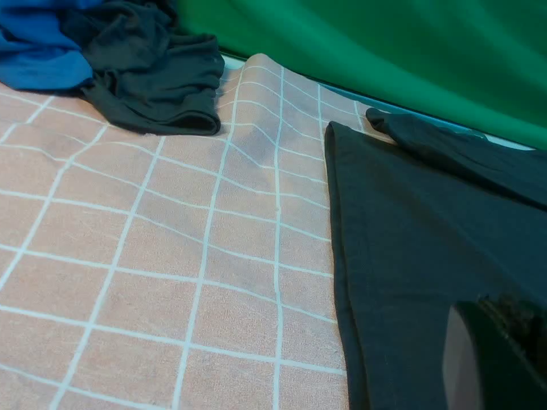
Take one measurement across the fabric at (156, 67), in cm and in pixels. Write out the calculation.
True span ≈ 13.0 cm
Opposite edges: (92, 67), (223, 67)
Apparent span = 223 - 92 = 131 px
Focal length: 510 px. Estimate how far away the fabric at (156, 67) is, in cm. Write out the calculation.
Depth = focal length × true span / apparent span = 510 × 13.0 / 131 = 50.6 cm
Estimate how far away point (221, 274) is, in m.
0.329
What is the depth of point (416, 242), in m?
0.421
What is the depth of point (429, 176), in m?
0.526
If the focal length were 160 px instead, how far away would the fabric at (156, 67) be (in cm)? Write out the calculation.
Depth = focal length × true span / apparent span = 160 × 13.0 / 131 = 15.9 cm
